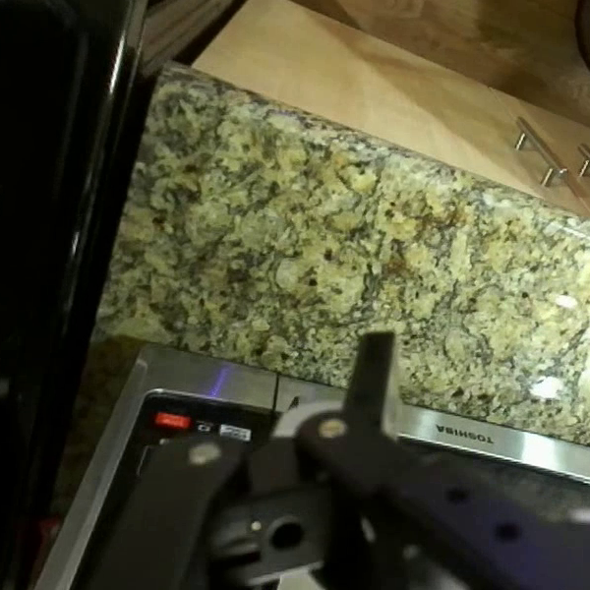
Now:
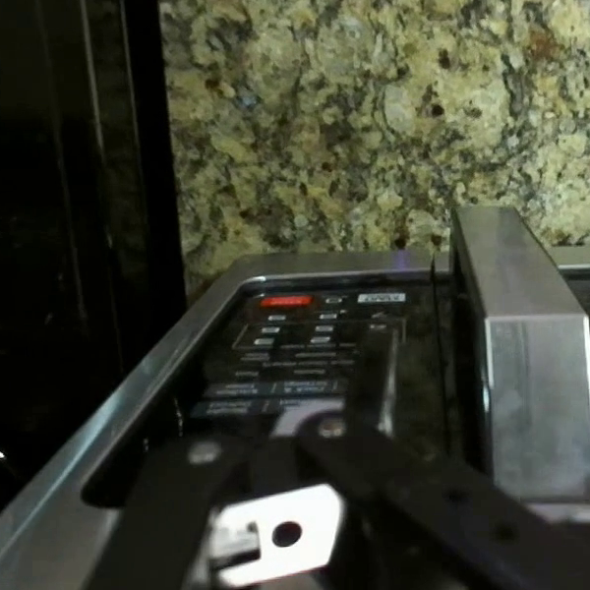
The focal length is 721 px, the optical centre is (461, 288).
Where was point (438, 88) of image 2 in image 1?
[317, 270]
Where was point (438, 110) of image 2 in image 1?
[313, 282]
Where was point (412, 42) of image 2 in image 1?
[310, 238]
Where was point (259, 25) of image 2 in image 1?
[205, 196]
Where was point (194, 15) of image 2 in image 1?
[160, 176]
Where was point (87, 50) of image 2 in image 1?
[81, 220]
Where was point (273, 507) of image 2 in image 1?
moved
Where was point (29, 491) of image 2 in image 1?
out of view
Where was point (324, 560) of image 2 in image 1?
moved
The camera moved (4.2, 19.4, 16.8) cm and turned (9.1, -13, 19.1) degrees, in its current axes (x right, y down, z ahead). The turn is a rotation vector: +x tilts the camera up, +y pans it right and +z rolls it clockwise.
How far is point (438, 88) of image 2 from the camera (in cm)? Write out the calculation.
In image 1: (317, 270)
Lens distortion: small
With the camera's turn undone = (317, 270) rotated by (-9.1, 13, -19.1) degrees = (500, 404)
Disparity in y = 404 - 88 = 316 px
Pixels from centre = 404 - 288 = 116 px
Depth = (focal length * move down - pixels from centre * move ahead) / disparity = (721 * 19.4 - 116 * 16.8) / 316 = (13987.4 - 1948.8) / 316 = 12038.6 / 316 = 38.1 cm
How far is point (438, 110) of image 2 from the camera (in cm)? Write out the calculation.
In image 1: (313, 282)
Lens distortion: small
With the camera's turn undone = (313, 282) rotated by (-9.1, 13, -19.1) degrees = (500, 416)
Disparity in y = 416 - 110 = 306 px
Pixels from centre = 416 - 288 = 128 px
Depth = (focal length * move down - pixels from centre * move ahead) / disparity = (721 * 19.4 - 128 * 16.8) / 306 = (13987.4 - 2150.4) / 306 = 11837 / 306 = 38.7 cm
